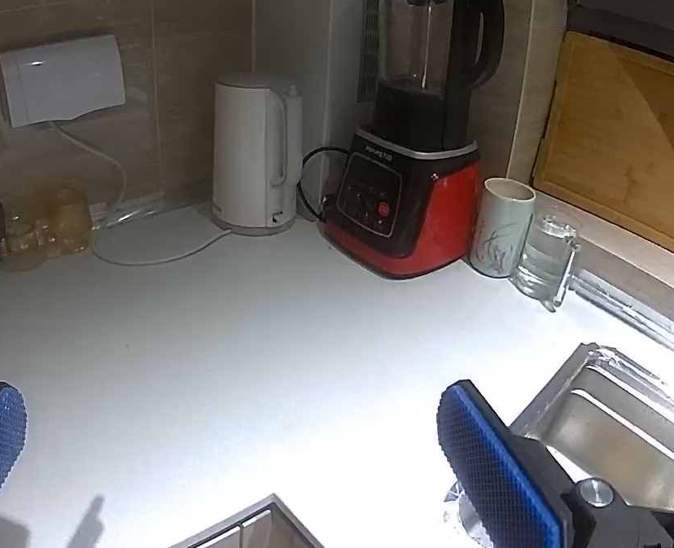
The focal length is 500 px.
[request] Between point (606, 254) and point (61, 491), which is at greater depth? Answer in JSON.
[reply] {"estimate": "point (606, 254)"}
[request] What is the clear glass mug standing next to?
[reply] It is next to a pale cup with a printed design.
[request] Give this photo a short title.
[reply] Kitchen counter with gripper
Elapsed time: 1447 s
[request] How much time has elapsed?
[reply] 1447 s
[request] Say the depth of the wooden board at (646, 142). [cm] Answer in JSON.
[reply] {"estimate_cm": 72.2}
[request] In this picture, how far from the camera is point (456, 156)? [cm] Answer in JSON.
[reply] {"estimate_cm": 71.4}
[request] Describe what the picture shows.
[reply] A gripper with blue textured pads reaches over a white kitchen counter that holds a kettle, a blender and some cups, with a metal sink to the right.
[request] How far into the scene is point (374, 344), counting from the camera? [cm] Answer in JSON.
[reply] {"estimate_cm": 62.9}
